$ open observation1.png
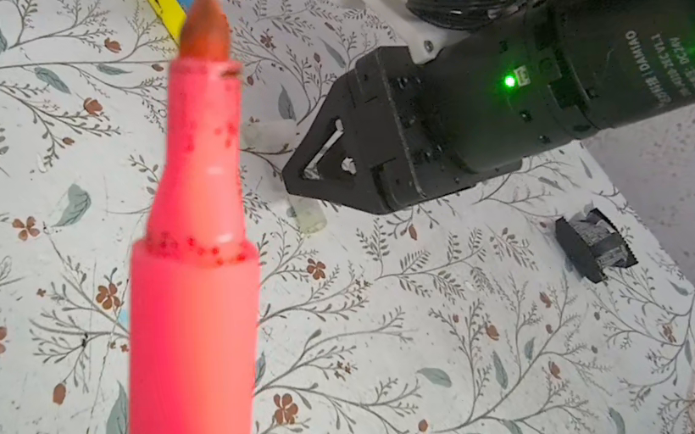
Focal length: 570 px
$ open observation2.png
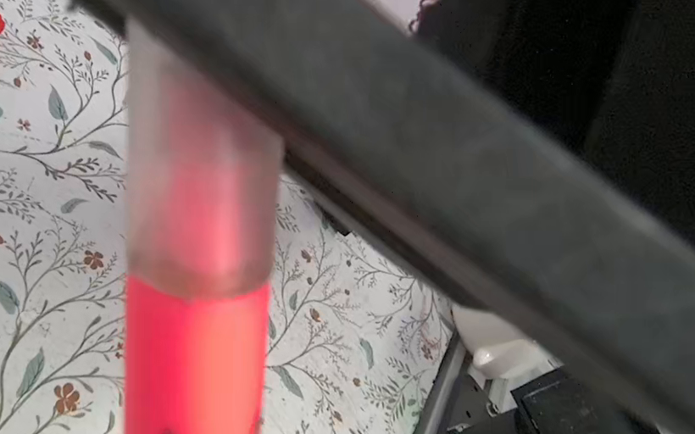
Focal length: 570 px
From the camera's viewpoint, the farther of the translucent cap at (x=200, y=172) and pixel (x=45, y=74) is pixel (x=45, y=74).
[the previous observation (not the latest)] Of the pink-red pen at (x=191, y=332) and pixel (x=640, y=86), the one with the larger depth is pixel (x=640, y=86).
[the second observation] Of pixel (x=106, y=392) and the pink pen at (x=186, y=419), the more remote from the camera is pixel (x=106, y=392).
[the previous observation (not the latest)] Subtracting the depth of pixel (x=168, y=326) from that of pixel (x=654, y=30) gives 165 mm.
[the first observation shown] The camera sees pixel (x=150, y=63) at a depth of 347 mm.
